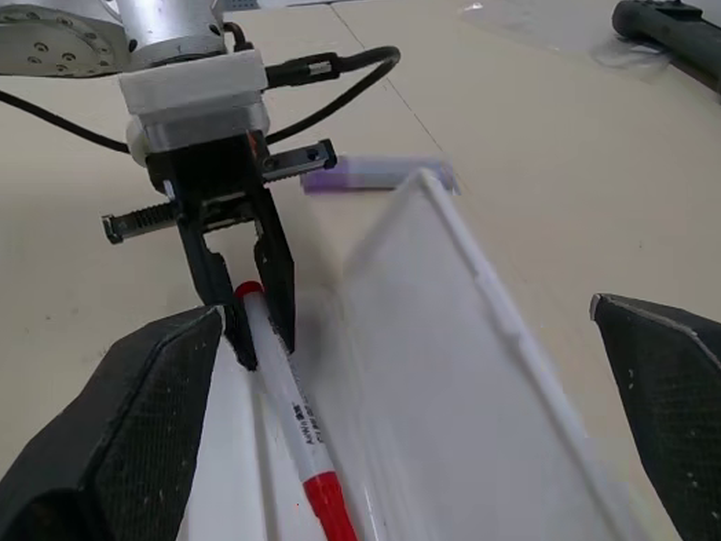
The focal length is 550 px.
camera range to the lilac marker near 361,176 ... 38.9 cm.
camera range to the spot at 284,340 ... 24.4 cm.
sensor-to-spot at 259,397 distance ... 26.3 cm.
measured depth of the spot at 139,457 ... 6.5 cm.
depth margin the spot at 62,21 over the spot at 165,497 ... 15.2 cm.
